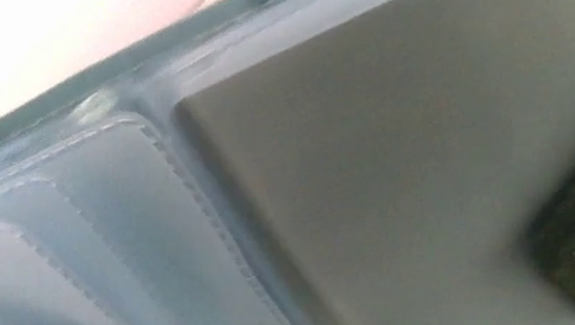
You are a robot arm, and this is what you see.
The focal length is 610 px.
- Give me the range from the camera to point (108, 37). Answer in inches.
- 22.1 inches.
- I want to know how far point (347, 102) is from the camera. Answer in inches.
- 2.7 inches.
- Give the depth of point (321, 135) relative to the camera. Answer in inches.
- 2.8 inches.
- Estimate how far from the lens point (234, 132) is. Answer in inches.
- 3.0 inches.
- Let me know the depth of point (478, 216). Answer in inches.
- 2.8 inches.
